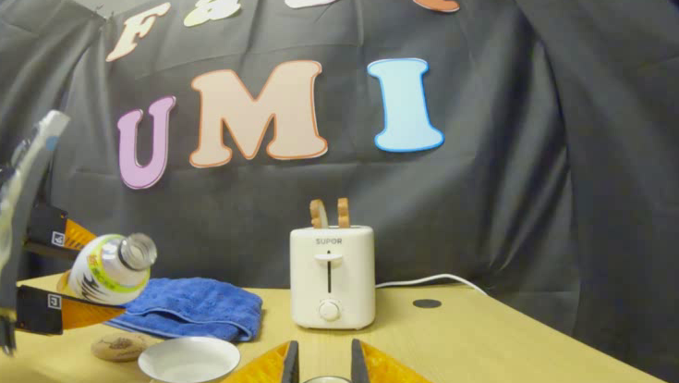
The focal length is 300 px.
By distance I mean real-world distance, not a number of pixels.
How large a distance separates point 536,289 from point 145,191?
126.2 centimetres

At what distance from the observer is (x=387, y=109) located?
79.0 centimetres

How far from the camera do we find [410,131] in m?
0.778

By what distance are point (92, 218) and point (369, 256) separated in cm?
94.9

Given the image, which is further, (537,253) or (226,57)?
(226,57)

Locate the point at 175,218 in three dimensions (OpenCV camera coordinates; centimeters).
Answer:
(-49.3, 8.2, 79.3)

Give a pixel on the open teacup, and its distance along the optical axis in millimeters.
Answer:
(188, 365), 193 millimeters

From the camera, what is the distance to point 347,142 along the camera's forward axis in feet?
2.635

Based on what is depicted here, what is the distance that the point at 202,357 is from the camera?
0.686 feet

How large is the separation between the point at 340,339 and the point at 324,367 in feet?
0.307

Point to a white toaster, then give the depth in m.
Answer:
[332,276], 0.439 m

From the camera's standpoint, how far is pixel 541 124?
72.0 centimetres

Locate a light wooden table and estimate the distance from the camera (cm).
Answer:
(521,365), 24.9 cm

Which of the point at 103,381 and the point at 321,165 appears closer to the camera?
the point at 103,381

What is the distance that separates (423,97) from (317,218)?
516 mm

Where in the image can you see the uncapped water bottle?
[110,265]

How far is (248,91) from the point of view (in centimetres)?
79.9

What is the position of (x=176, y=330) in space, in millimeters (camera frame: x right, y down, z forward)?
(-238, 224, 338)

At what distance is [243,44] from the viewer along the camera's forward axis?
81.8 cm

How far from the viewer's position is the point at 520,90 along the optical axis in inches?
29.42

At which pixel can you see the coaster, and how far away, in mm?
(116, 346), 260 mm

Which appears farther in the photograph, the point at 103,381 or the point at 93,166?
the point at 93,166
